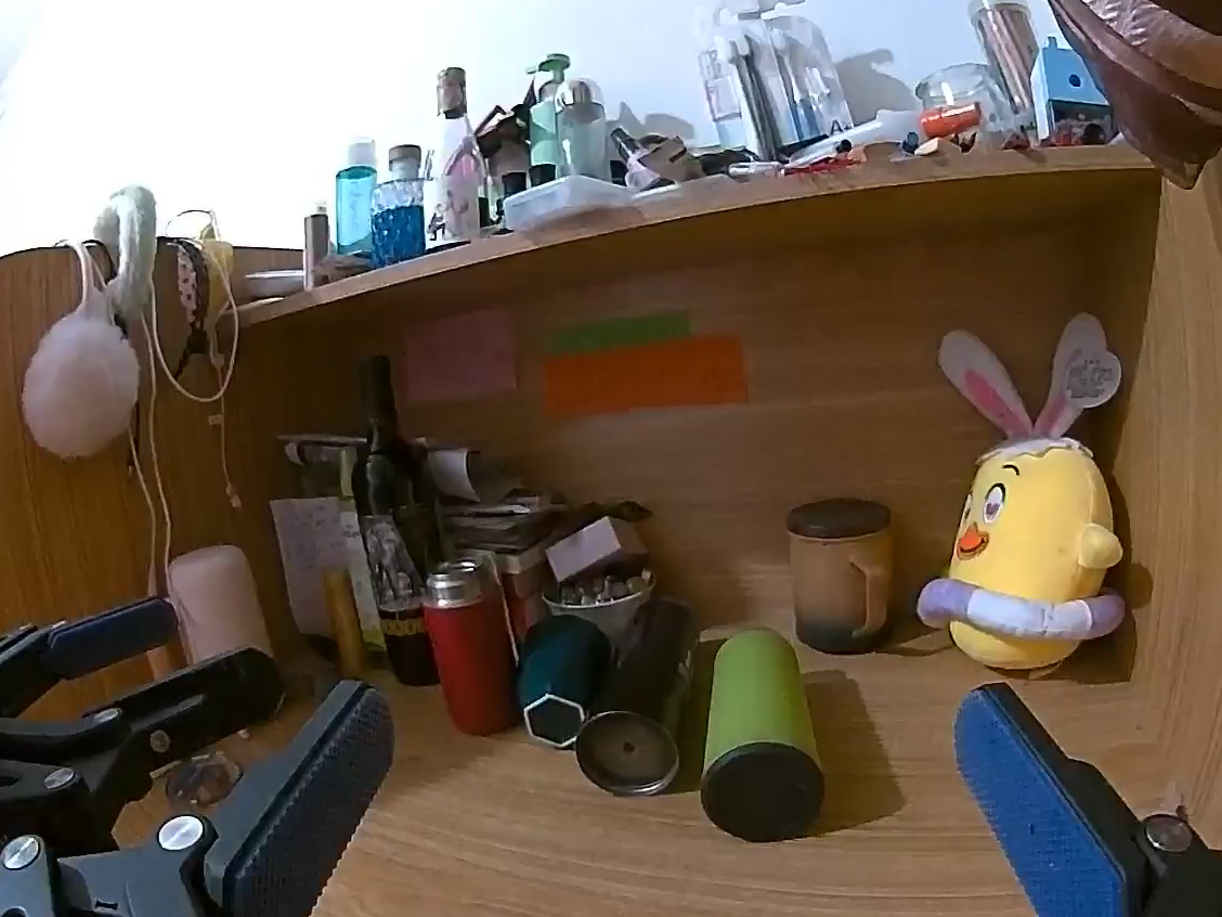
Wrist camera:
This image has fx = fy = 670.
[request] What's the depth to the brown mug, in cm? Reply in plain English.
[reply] Around 52.2 centimeters.
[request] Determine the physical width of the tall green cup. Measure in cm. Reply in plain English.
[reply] Maybe 5.8 centimeters.
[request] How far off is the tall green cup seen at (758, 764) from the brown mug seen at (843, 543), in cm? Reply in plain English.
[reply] It's about 24.2 centimeters.
